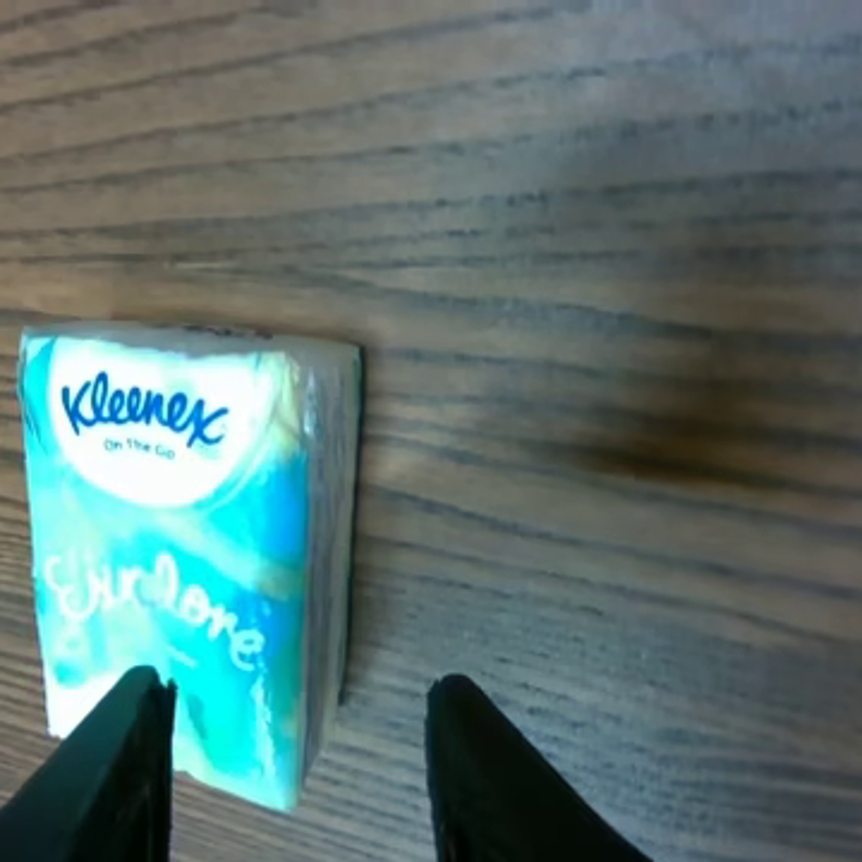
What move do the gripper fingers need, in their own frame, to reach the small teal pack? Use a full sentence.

Measured from the fingertips in the gripper frame, the small teal pack lies 0.019 meters to the left, 0.025 meters up and 0.031 meters forward.

